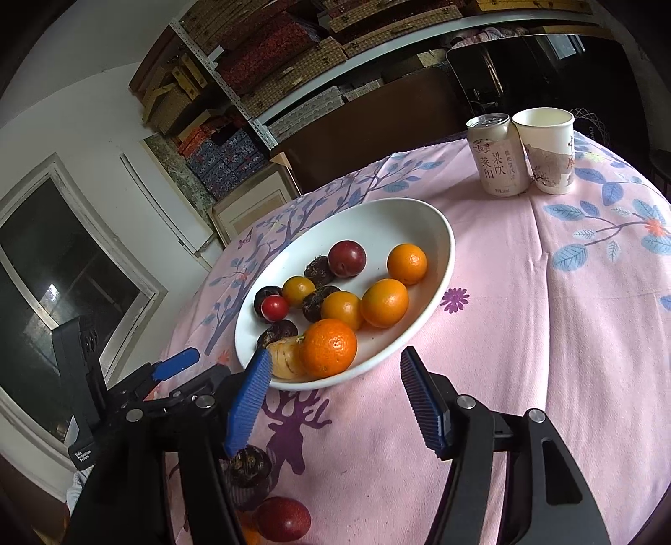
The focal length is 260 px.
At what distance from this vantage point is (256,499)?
0.509ft

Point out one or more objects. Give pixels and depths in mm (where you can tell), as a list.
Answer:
- paper cup [545,149]
- dark chestnut [248,465]: 162 mm
- red plum [283,520]
- white plate [390,218]: 304 mm
- drink can [497,155]: 209 mm
- small red tomato [275,307]: 259 mm

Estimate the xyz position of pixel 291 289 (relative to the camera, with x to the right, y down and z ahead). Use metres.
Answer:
(-0.048, 0.004, 0.270)

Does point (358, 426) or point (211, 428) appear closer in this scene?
point (211, 428)

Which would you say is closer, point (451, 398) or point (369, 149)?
point (451, 398)

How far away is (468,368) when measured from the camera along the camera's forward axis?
154mm

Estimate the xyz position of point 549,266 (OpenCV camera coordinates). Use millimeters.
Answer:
(172, -16, 157)

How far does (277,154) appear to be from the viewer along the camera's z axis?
3.620 ft

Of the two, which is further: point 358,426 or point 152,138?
point 152,138

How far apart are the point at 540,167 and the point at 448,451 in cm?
27.8

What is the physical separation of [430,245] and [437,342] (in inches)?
3.96

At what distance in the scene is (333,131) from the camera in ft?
3.268

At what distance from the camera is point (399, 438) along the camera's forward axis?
14.7 cm

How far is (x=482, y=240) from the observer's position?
22.1cm

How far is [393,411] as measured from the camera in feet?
0.538

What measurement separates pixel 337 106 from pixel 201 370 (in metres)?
1.135

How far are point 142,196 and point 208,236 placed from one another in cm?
51.8

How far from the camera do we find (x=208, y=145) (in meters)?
1.239
